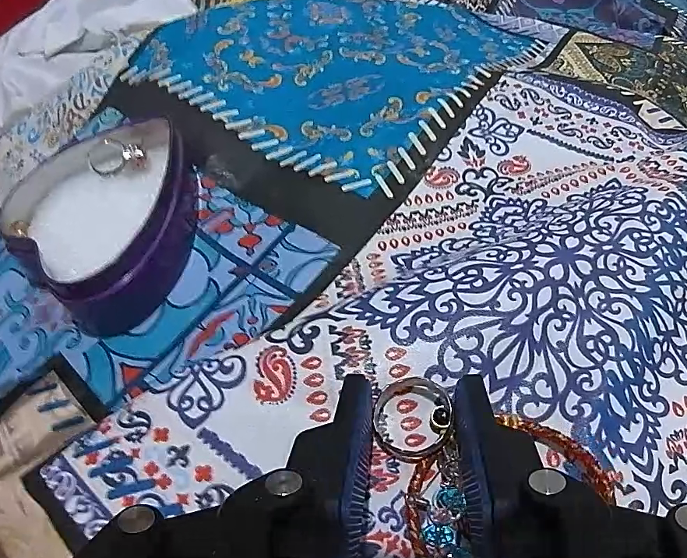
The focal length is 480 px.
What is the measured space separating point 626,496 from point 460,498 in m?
0.047

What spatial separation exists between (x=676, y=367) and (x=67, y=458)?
0.191m

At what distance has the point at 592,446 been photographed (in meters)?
0.113

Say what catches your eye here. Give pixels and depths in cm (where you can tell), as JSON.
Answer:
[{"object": "red braided cord", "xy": [546, 450]}, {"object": "patchwork-print bedspread", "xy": [576, 264], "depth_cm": 14.4}, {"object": "dark bead", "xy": [442, 416], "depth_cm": 12.5}]

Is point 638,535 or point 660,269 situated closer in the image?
point 638,535

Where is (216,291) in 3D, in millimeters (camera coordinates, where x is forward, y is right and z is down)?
(197, -53, 5)

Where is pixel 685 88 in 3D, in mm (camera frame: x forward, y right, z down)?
(301, 277, -160)

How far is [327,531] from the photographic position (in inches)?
2.76

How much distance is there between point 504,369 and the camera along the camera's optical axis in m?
0.130

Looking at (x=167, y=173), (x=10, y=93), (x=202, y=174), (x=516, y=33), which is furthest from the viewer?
(x=10, y=93)

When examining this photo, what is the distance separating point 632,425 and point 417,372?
66 mm

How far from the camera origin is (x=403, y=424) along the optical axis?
4.96 inches

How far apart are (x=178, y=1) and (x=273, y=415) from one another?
34.81 inches

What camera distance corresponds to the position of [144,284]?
0.179 metres

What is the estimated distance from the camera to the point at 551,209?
18.8cm

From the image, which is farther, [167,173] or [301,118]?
[301,118]

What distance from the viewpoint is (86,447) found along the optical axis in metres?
0.121

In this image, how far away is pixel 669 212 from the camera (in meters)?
0.155
